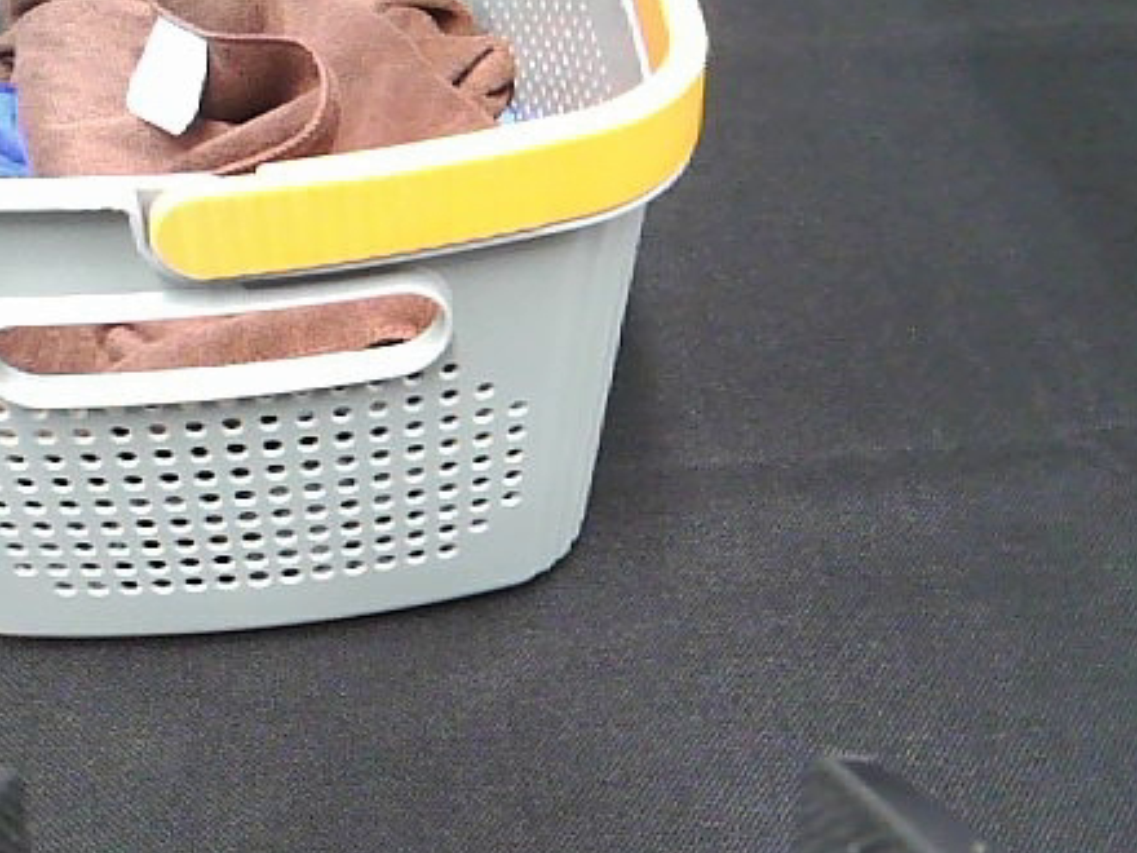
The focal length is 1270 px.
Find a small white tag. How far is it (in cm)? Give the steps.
Position in the image: (166, 73)
Endpoints: (153, 121), (194, 29)
Size in the image = √((194 − 153)² + (121 − 29)²) = 101 px
Real size ≈ 3.4 cm
Distance = focal length × real size / size in the image = 1270 × 3.4 / 101 = 42.8 cm
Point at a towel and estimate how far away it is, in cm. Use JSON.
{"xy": [282, 84], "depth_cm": 44.8}
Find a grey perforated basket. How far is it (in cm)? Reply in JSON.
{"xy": [231, 471], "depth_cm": 36.2}
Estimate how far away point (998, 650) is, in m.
0.419
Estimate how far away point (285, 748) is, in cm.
40.1
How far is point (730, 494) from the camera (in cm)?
46.5
